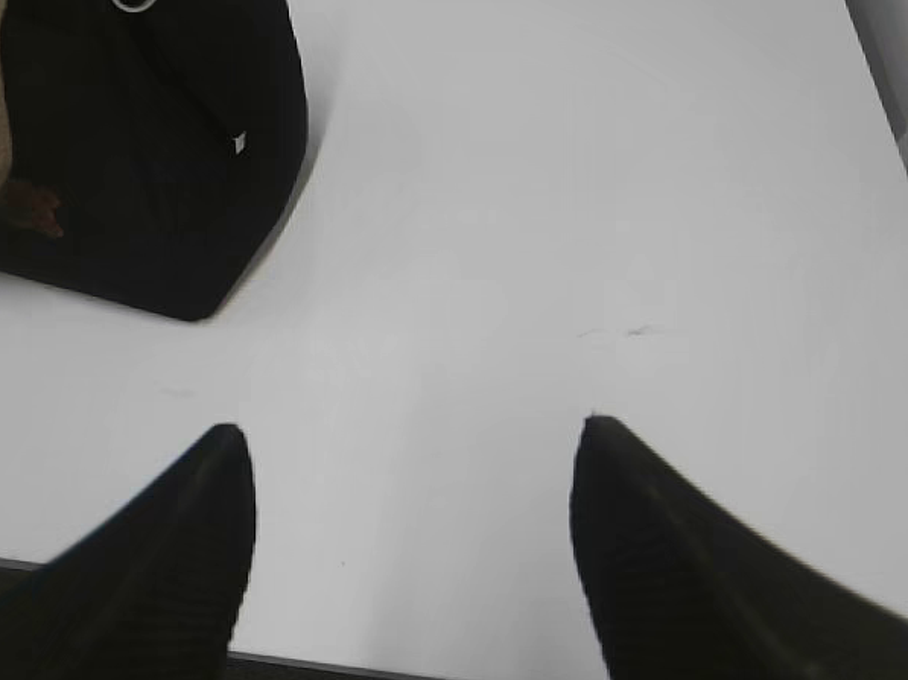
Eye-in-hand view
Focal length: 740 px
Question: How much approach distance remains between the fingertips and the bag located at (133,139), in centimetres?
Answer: 23.7 centimetres

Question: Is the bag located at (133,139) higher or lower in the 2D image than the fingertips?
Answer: higher

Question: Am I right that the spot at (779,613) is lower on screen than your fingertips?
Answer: yes

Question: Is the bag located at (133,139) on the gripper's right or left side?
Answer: left

